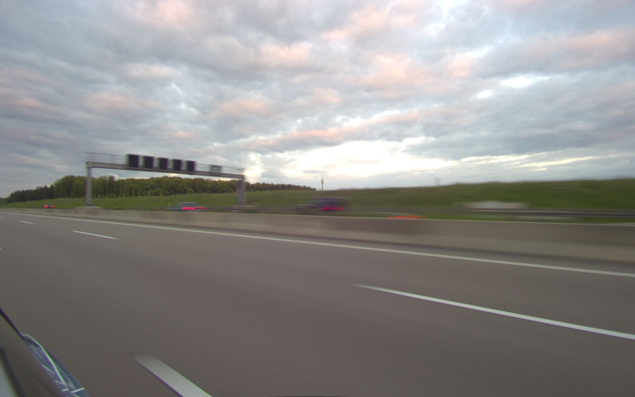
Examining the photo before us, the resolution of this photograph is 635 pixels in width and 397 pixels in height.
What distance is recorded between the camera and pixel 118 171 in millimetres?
38079

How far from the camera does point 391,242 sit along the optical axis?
1048 centimetres

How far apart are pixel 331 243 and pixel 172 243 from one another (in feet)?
18.8

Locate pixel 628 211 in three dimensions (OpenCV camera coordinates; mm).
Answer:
(21718, 966, 22707)

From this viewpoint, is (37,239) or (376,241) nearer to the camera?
(376,241)

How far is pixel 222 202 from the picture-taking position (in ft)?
190

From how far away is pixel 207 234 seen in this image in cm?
1500

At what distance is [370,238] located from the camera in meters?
11.0

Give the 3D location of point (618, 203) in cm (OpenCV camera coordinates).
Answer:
(2191, 40, 2365)

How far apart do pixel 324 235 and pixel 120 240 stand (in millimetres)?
8290

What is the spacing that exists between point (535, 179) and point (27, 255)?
114 feet

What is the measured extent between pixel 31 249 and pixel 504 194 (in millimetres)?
32487

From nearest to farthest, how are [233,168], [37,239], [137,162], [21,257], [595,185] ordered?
[21,257], [37,239], [595,185], [137,162], [233,168]

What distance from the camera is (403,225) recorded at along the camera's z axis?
34.3 feet

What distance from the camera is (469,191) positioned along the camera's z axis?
105 feet

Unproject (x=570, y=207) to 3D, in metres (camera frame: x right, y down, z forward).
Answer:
(19.55, 0.77, 25.01)

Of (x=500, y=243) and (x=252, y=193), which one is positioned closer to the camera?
(x=500, y=243)

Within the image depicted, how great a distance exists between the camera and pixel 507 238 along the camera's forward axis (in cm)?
851

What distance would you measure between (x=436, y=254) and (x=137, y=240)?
11.2 metres

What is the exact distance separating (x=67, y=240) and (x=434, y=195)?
3044cm

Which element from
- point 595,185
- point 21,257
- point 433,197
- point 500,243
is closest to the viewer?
point 500,243

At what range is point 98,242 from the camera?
41.2 ft
